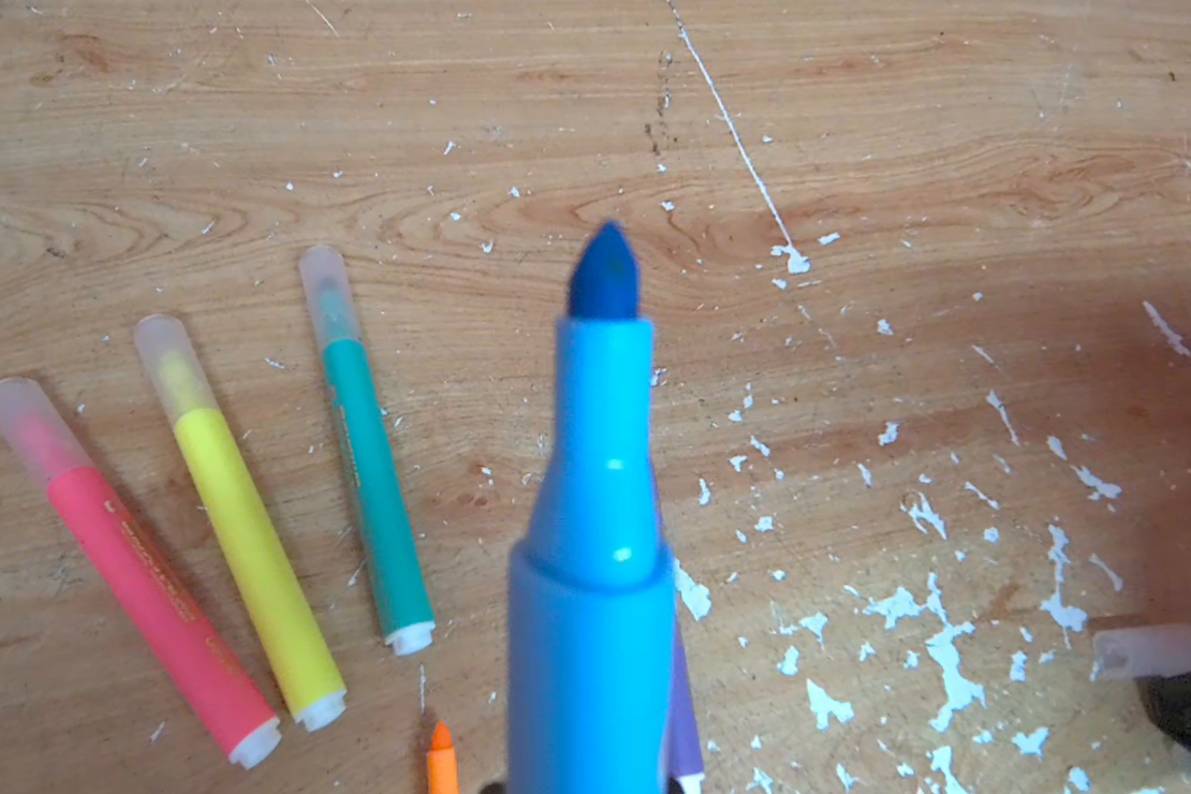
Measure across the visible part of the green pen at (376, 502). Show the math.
True size ~ 13.7 cm
Edges: (312, 248), (415, 653)
Size in the image = sqrt((415 - 312)**2 + (653 - 248)**2) = 418 px
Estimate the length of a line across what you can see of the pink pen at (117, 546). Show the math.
True size ~ 13.6 cm
Edges: (0, 381), (264, 755)
Size in the image = sqrt((264 - 0)**2 + (755 - 381)**2) = 458 px
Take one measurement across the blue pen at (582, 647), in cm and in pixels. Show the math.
True size ~ 1.4 cm
Edges: (509, 646), (672, 650)
Size in the image = sqrt((672 - 509)**2 + (650 - 646)**2) = 163 px
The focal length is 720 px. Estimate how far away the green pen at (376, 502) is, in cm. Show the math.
Distance from the camera = focal length * true size / size in the image = 720 * 13.7 / 418 = 23.6 cm
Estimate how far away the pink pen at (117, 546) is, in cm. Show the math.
Distance from the camera = focal length * true size / size in the image = 720 * 13.6 / 458 = 21.4 cm
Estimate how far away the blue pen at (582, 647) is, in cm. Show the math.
Distance from the camera = focal length * true size / size in the image = 720 * 1.4 / 163 = 6.2 cm
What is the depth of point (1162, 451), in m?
0.298
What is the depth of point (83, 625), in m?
0.214
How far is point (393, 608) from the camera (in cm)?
21.7
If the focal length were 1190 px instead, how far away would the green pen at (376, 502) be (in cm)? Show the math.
Distance from the camera = focal length * true size / size in the image = 1190 * 13.7 / 418 = 39.0 cm
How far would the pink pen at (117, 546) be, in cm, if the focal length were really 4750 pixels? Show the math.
Distance from the camera = focal length * true size / size in the image = 4750 * 13.6 / 458 = 141.0 cm
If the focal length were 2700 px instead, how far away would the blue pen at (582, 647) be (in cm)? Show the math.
Distance from the camera = focal length * true size / size in the image = 2700 * 1.4 / 163 = 23.2 cm
